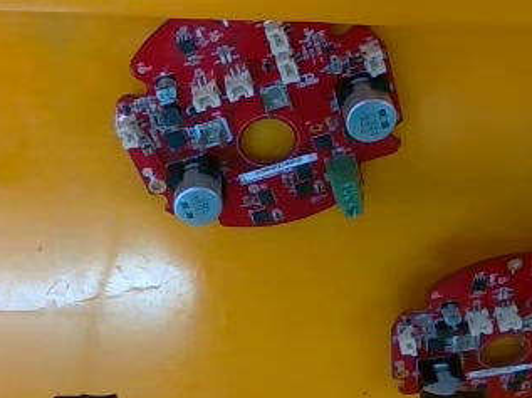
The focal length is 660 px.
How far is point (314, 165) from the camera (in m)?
0.231
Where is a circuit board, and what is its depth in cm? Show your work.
Location: (198, 94)
Edge pixels: (116, 123), (396, 123)
Apparent size = 396 - 116 = 280 px
True size ~ 9.0 cm
Distance from the camera = focal length * true size / apparent size = 660 * 9.0 / 280 = 21.2 cm
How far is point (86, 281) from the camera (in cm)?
25.2
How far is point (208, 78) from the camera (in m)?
0.209
